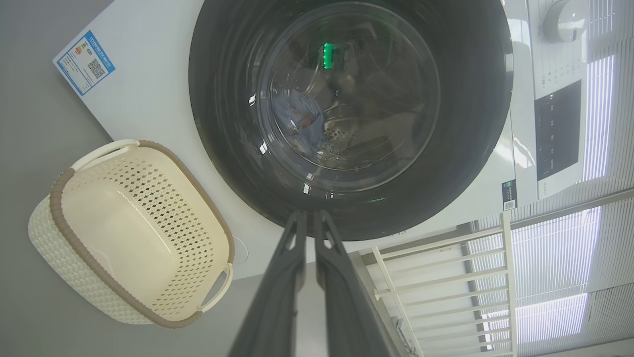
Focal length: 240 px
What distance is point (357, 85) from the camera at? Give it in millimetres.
400 mm.
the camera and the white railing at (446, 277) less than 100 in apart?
Yes.
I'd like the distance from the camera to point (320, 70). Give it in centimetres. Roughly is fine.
39 cm.
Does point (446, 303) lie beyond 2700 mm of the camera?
No.
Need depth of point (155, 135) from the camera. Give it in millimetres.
453 mm.
